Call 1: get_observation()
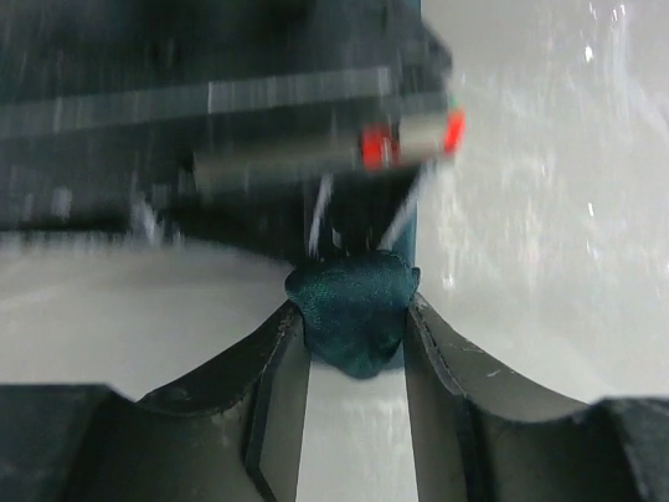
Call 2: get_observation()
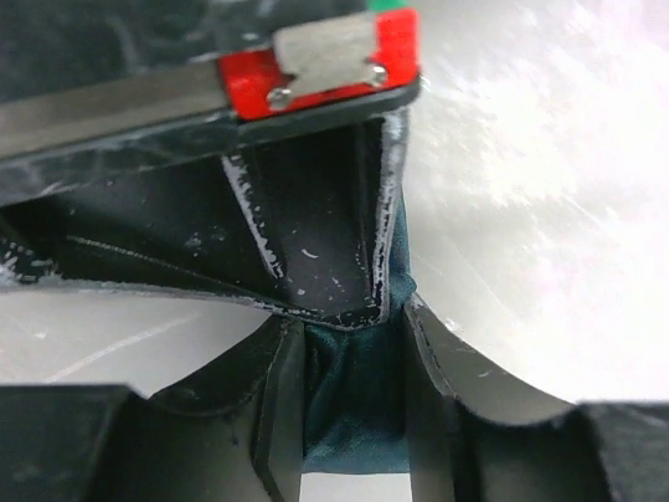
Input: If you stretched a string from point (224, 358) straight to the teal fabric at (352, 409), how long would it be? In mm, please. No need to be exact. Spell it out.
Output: forty-three millimetres
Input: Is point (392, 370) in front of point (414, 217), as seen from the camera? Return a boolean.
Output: true
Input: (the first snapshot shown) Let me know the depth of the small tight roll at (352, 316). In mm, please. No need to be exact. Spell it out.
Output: one hundred thirty-eight millimetres
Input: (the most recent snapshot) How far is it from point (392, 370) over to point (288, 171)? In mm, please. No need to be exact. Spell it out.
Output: forty-three millimetres
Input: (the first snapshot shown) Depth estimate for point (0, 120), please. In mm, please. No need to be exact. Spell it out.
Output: sixty-five millimetres
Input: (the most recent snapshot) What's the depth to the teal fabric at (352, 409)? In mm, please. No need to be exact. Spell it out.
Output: one hundred twenty-four millimetres
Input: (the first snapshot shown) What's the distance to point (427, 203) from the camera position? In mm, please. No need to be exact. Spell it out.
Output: one hundred seventy-six millimetres
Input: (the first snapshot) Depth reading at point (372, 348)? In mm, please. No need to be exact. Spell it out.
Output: one hundred forty-two millimetres
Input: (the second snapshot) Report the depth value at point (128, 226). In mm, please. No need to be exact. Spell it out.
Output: eighty-five millimetres
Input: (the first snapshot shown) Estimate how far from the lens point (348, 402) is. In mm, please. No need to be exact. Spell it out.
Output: one hundred ninety millimetres
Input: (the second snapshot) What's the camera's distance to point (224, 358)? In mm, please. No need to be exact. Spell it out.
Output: ninety-five millimetres
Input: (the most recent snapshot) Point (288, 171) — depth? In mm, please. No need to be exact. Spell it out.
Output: eighty-three millimetres
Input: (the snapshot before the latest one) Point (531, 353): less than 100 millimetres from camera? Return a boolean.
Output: false
